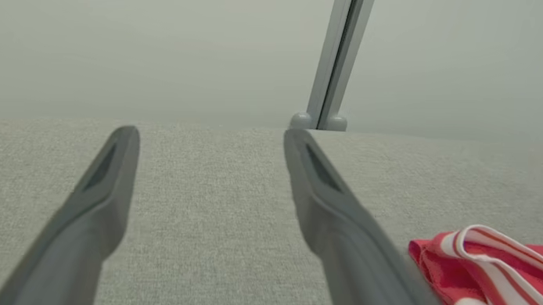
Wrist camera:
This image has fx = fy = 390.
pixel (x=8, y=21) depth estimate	22.0 inches
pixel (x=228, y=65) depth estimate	26.2 inches
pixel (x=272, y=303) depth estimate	9.3 inches
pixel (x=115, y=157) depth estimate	3.4 inches
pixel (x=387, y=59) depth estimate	28.2 inches
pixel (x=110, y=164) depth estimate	3.3 inches
